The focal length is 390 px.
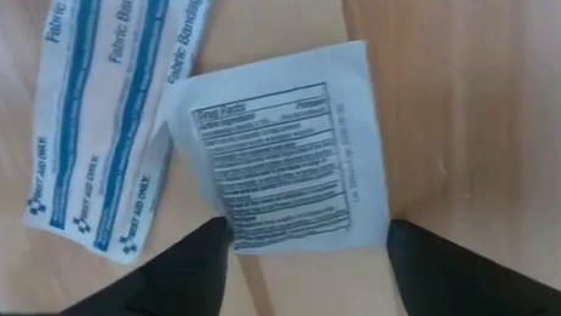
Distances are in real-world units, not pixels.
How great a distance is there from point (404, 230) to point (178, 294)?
0.180 feet

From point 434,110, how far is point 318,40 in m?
0.029

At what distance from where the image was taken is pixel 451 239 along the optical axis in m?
0.095

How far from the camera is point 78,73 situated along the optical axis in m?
0.091

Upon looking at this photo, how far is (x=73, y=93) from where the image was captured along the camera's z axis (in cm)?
9.3

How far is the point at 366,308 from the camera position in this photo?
105 millimetres

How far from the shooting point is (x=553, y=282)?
3.80 inches

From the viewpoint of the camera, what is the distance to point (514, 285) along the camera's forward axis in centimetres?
6.8

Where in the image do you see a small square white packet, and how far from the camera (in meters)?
(285, 154), 0.093 meters

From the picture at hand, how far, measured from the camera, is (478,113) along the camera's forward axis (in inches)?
3.34

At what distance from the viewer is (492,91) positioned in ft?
0.273

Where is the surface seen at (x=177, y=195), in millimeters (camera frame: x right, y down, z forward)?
(-26, 10, 100)

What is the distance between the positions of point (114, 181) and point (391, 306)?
0.080m

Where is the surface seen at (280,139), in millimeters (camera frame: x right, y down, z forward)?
(0, -4, 92)

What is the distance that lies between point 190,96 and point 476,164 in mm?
66
